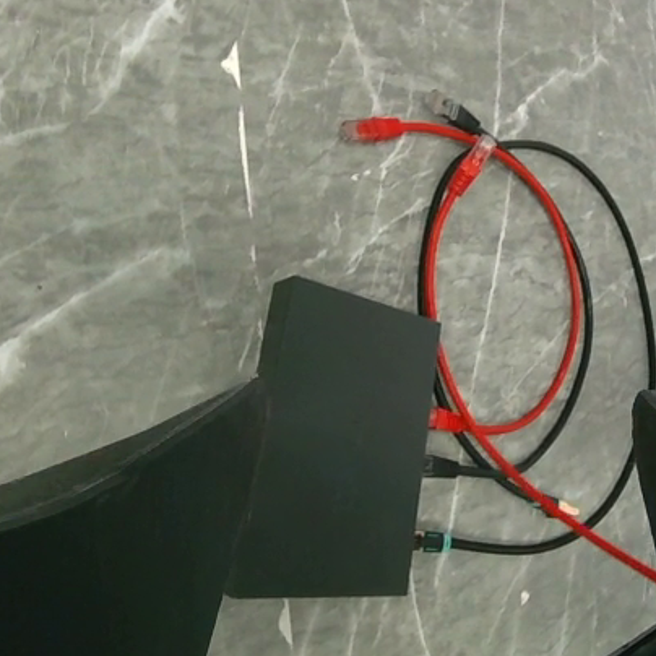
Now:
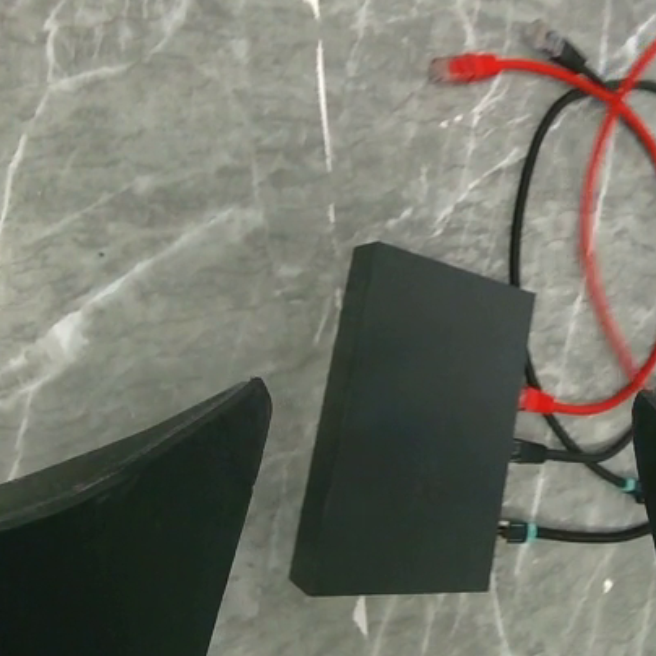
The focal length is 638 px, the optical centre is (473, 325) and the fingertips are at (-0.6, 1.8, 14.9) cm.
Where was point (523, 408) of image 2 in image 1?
[434, 427]
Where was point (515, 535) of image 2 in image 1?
[431, 543]
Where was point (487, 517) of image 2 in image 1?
[404, 526]
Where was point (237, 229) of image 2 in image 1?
[166, 266]
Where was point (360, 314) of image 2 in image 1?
[280, 340]
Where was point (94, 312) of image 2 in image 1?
[32, 338]
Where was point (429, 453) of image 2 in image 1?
[347, 466]
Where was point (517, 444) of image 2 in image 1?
[430, 459]
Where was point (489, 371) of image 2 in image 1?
[402, 391]
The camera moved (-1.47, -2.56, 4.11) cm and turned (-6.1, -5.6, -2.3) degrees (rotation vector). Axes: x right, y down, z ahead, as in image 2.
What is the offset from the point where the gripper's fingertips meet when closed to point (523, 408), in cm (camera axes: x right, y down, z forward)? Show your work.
Same point in image 1: (434, 427)
Lens distortion: small
With the camera's turn undone = (434, 427) rotated by (6.1, 5.6, 2.3) degrees = (494, 358)
Disparity in y = 358 - 408 = -50 px
Pixels from centre = 358 - 325 = 33 px
Depth = (focal length * move down - pixels from centre * move ahead) / disparity = (638 * (-2.56) - 33 * 4.11) / (-50) = (-1633.28 - 135.63) / (-50) = -1768.91 / (-50) = 35.4 cm
Right of the camera = (x - centre x) * depth / focal length = (523 - 473) * 35.4 / 638 = 2.8 cm
Down from the camera = (y - centre y) * depth / focal length = (408 - 325) * 35.4 / 638 = 4.6 cm
From the fingertips = (right, down, depth) - fingertips = (2.8, 4.6, 35.4) - (-0.6, 1.8, 14.9) = (3.4, 2.8, 20.5) cm
Would closing now pinch that exact spot? no
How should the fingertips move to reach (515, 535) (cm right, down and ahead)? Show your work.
Same point in image 1: (431, 543)
Lens distortion: small
With the camera's turn undone = (431, 543) rotated by (6.1, 5.6, 2.3) degrees = (487, 469)
Disparity in y = 469 - 535 = -66 px
Pixels from centre = 469 - 325 = 144 px
Depth = (focal length * move down - pixels from centre * move ahead) / disparity = (638 * (-2.56) - 144 * 4.11) / (-66) = (-1633.28 - 591.84) / (-66) = -2225.12 / (-66) = 33.7 cm
Right of the camera = (x - centre x) * depth / focal length = (515 - 473) * 33.7 / 638 = 2.2 cm
Down from the camera = (y - centre y) * depth / focal length = (535 - 325) * 33.7 / 638 = 11.1 cm
From the fingertips = (right, down, depth) - fingertips = (2.2, 11.1, 33.7) - (-0.6, 1.8, 14.9) = (2.8, 9.3, 18.8) cm
Would closing now pinch that exact spot? no
